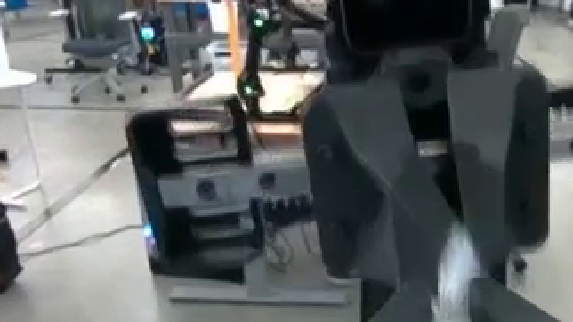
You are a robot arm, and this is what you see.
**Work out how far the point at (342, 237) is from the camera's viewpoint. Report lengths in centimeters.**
17.4

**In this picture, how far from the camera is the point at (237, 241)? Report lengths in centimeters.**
20.2

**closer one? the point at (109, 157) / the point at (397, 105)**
point at (397, 105)

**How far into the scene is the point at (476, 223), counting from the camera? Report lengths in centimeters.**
12.8

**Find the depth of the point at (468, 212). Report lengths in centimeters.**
13.3

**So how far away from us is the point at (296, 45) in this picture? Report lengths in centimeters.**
304.5

